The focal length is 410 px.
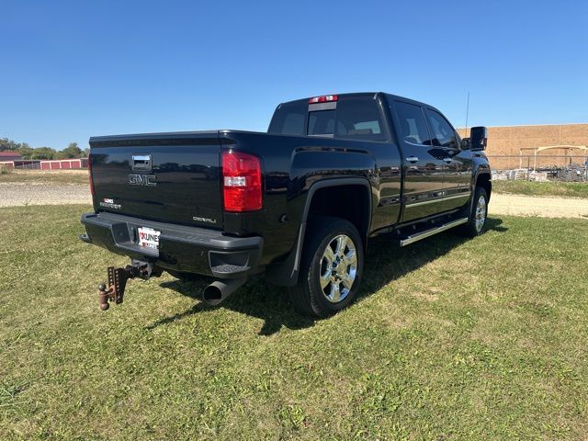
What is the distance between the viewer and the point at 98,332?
11.0ft

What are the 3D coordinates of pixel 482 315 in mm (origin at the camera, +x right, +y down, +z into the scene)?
(1642, 827, 3596)

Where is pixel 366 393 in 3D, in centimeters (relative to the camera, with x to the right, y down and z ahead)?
(44, 106, 253)

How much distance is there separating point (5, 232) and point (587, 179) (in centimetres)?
2247

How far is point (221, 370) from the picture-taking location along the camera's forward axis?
2791 mm

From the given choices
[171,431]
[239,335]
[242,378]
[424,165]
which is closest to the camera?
[171,431]

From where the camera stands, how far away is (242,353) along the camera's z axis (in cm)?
300

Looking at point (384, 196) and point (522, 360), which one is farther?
point (384, 196)

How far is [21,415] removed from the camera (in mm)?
2342

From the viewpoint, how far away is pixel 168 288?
14.1 ft

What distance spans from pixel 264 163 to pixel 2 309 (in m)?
2.99

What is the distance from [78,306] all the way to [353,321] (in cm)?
255

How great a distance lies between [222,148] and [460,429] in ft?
7.00

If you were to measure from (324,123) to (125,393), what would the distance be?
3.53 metres

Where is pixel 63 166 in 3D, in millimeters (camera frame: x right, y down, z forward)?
(-36599, -8547, 65750)

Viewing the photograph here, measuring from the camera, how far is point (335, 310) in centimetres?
358

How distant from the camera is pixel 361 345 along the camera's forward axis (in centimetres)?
306

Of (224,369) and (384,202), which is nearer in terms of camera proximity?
(224,369)

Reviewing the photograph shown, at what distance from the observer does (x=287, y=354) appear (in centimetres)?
297

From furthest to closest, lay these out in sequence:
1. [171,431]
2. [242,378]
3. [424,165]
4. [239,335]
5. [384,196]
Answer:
1. [424,165]
2. [384,196]
3. [239,335]
4. [242,378]
5. [171,431]

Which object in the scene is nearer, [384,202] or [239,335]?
[239,335]

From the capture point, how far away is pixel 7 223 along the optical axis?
7.73 metres

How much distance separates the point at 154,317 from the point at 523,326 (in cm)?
309
